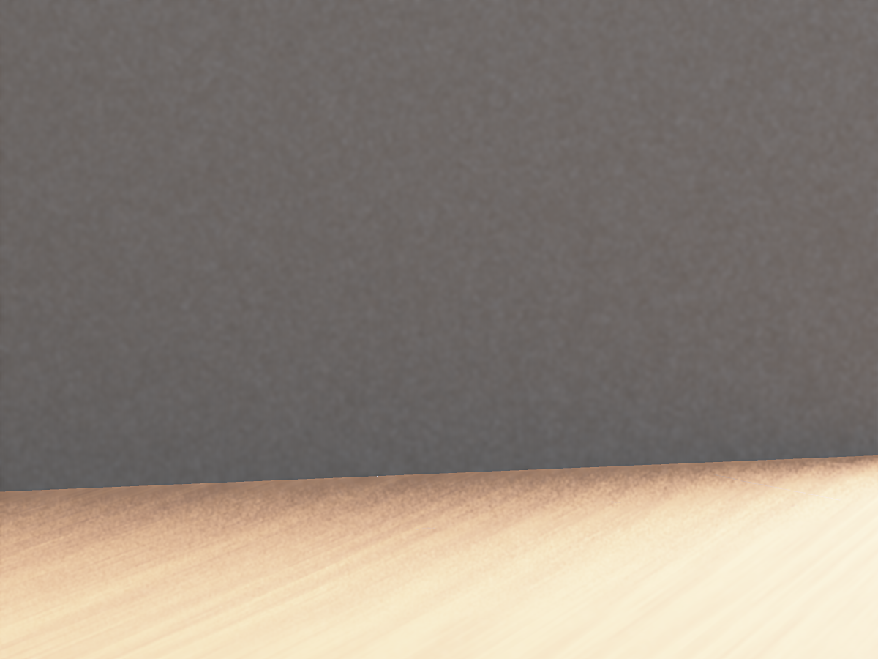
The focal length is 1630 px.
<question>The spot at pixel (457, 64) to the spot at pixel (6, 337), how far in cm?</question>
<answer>11.9</answer>
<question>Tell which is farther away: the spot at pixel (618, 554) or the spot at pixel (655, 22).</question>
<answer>spot at pixel (655, 22)</answer>
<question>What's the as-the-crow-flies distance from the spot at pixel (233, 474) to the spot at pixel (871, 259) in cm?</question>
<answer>16.5</answer>
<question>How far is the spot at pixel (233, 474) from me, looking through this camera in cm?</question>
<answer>37.8</answer>
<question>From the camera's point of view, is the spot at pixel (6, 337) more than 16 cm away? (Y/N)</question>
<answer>Y</answer>
